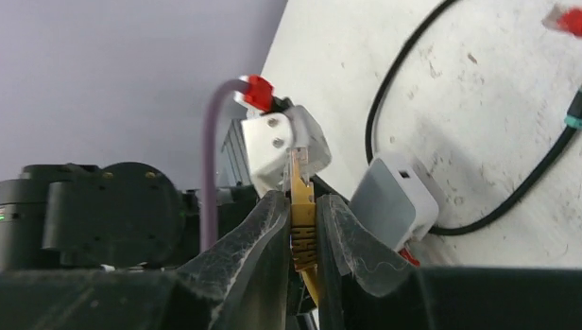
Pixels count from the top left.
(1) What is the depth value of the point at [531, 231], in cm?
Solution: 26.2 cm
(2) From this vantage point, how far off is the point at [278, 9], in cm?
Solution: 69.3 cm
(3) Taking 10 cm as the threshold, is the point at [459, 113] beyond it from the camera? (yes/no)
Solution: Yes
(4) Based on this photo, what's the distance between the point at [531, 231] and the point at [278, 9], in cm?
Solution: 55.9 cm
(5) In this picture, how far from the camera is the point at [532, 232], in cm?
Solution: 26.1 cm
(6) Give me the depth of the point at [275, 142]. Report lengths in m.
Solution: 0.245 m
